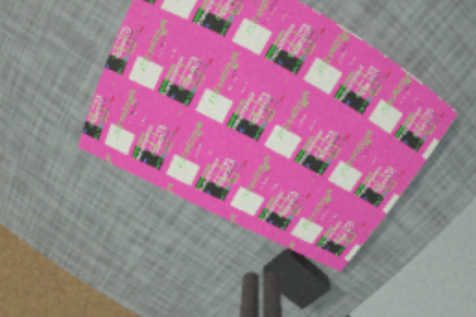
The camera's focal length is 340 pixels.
The block is located 21 cm from the end effector's fingertips.
I need to move sideways to line up with point 216,56, and the move is 3 cm to the left.
The side of the gripper that point 325,277 is on is the right.
From the end effector fingertips to the book it is 17 cm.
